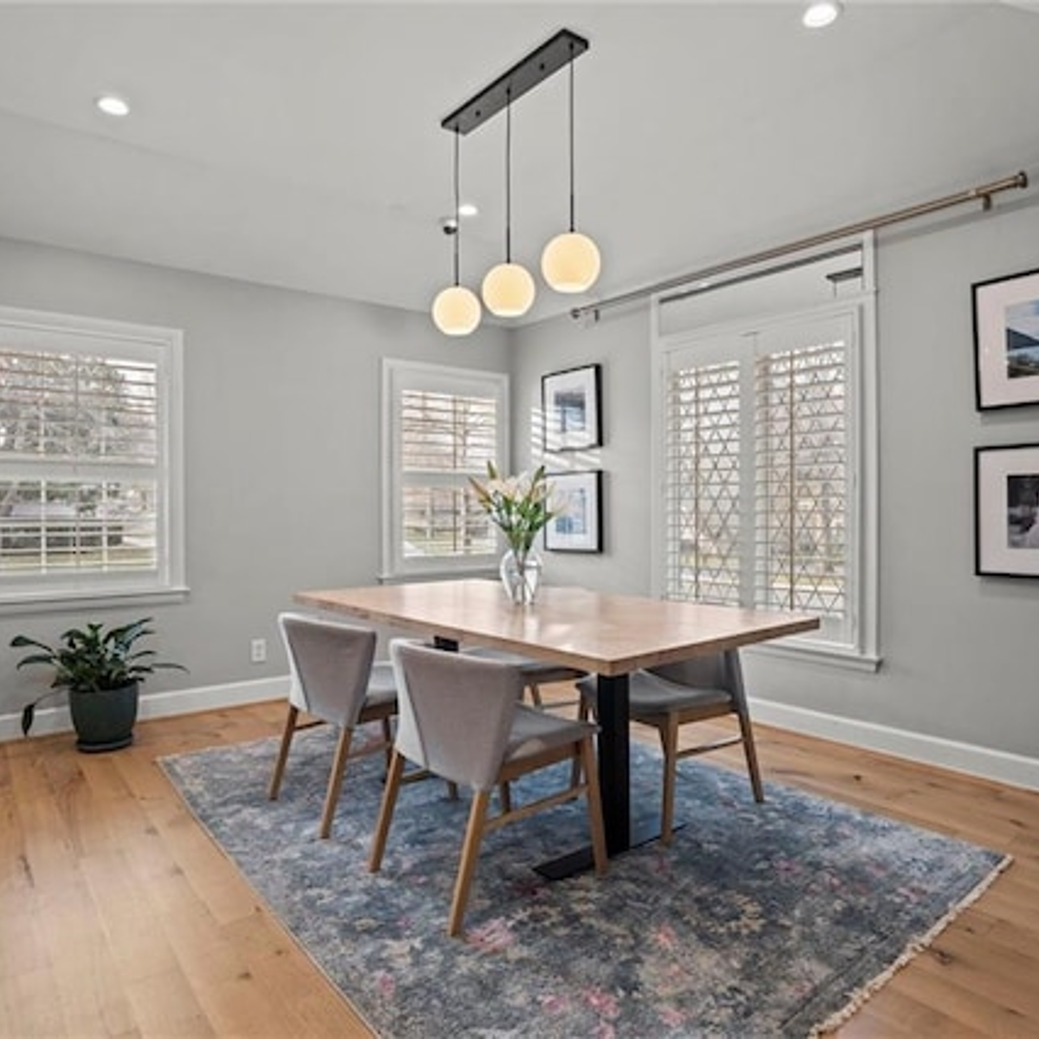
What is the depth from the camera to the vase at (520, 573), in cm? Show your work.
Edges: (513, 549), (513, 602)
Real size across the view ~ 21.6 cm
Apparent size = 602 - 549 = 53 px
Focal length ~ 770 px
Depth = focal length * real size / apparent size = 770 * 21.6 / 53 = 313.8 cm
